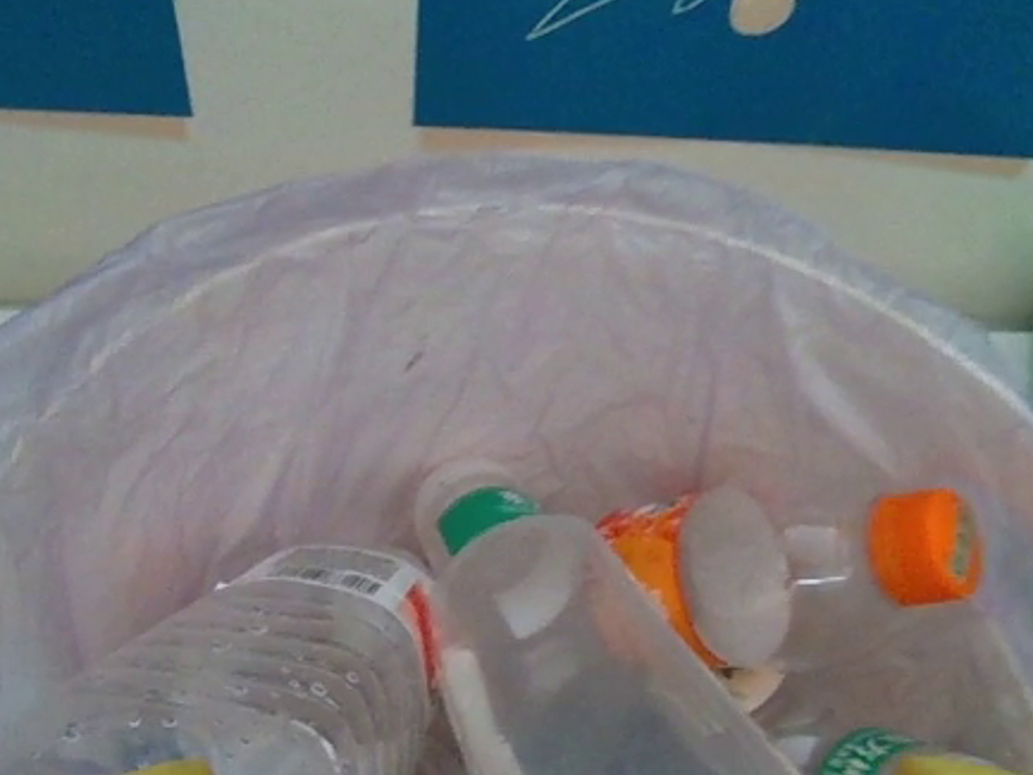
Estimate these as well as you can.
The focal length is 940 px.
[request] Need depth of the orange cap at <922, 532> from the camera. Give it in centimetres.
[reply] Roughly 24.3 centimetres
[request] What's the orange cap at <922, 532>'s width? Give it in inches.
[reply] Roughly 1.1 inches
